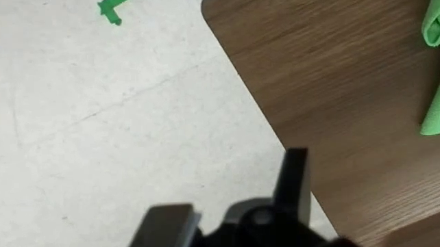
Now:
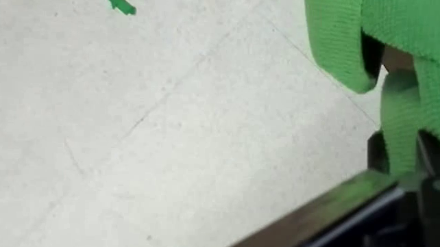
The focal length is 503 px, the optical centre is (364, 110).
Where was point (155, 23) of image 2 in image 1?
[135, 38]
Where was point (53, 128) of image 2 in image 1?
[6, 99]
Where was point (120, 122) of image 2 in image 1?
[73, 110]
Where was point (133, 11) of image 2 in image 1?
[118, 22]
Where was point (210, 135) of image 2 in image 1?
[153, 144]
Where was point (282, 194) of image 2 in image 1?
[202, 210]
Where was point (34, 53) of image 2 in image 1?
[12, 29]
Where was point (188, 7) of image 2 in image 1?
[169, 34]
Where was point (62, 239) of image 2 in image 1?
out of view
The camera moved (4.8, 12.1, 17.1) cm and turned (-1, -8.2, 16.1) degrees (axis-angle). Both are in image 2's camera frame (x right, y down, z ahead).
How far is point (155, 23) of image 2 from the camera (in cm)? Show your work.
In image 1: (135, 38)
Lens distortion: small
Corrected for the turn = (135, 38) rotated by (1, 8.2, -16.1) degrees = (205, 86)
Disparity in y = 86 - 23 = 63 px
Pixels from centre = 86 - 110 = -24 px
Depth = (focal length × move down - pixels from centre × move ahead) / disparity = (503 × 12.1 - (-24) × 17.1) / 63 = (6086.3 - (-410.4)) / 63 = 6496.7 / 63 = 103.1 cm
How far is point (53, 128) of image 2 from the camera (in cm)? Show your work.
In image 1: (6, 99)
Lens distortion: small
Corrected for the turn = (6, 99) rotated by (1, 8.2, -16.1) degrees = (113, 173)
Disparity in x = 113 - 53 = 60 px
Pixels from centre = 113 - 364 = -251 px
Depth = (focal length × move right - pixels from centre × move ahead) / disparity = (503 × 4.8 - (-251) × 17.1) / 60 = (2414.4 - (-4292.1)) / 60 = 6706.5 / 60 = 111.8 cm
